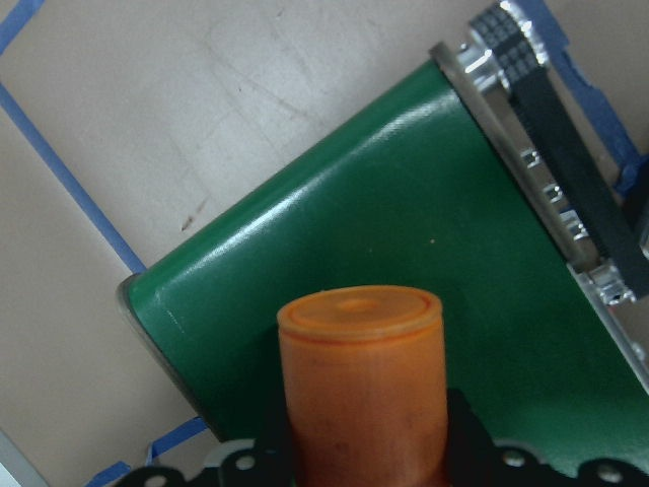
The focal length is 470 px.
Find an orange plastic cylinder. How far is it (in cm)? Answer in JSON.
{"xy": [361, 347], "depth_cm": 12.3}
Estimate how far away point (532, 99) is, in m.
0.144
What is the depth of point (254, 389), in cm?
19.0
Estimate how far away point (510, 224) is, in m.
0.151
